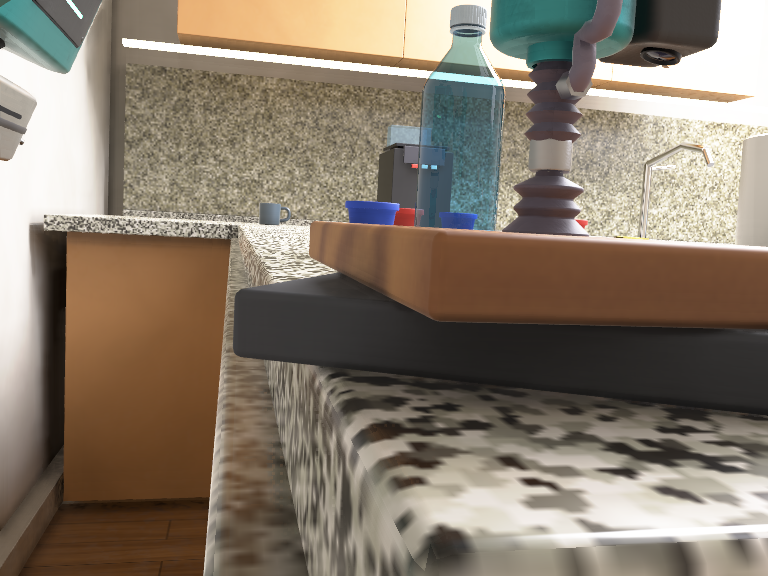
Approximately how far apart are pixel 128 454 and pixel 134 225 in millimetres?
726

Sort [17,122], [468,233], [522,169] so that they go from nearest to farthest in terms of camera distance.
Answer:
1. [468,233]
2. [17,122]
3. [522,169]

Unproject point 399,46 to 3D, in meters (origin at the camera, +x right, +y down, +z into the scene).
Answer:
(0.060, -0.941, 2.707)

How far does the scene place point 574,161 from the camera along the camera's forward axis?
3478mm

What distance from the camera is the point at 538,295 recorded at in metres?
0.108

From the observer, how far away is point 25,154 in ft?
6.274

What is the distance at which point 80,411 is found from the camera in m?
2.136

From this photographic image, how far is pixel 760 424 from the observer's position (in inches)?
4.36

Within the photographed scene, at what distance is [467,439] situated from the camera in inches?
3.71

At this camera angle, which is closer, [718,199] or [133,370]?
[133,370]

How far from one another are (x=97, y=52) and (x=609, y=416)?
313.8 cm

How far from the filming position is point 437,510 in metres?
0.070

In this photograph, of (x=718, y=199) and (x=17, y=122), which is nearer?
(x=17, y=122)

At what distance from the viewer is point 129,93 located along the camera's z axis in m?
3.010

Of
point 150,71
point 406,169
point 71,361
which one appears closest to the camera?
point 71,361

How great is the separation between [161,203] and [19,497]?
1.476m

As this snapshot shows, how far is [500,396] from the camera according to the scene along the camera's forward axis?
0.120 m

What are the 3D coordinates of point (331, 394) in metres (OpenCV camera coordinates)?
(-0.009, 0.018, 0.121)

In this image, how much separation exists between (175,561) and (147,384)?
550mm

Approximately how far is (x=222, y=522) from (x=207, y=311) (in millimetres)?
2096

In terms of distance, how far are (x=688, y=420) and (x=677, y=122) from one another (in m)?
3.861

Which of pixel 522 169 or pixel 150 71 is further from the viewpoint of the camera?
pixel 522 169

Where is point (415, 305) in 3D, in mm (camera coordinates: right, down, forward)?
(5, 3, 113)
